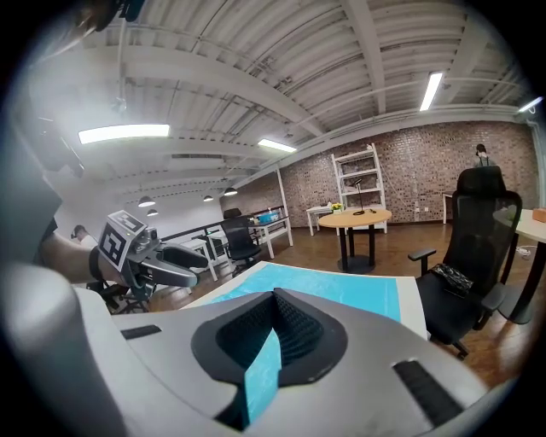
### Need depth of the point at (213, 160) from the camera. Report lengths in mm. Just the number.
3092

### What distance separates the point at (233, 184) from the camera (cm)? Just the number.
632.1

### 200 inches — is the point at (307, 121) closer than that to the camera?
yes

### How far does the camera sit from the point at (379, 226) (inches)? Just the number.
99.9

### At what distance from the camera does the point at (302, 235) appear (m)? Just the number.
3.749

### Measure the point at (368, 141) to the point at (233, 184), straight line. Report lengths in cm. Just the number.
591.2

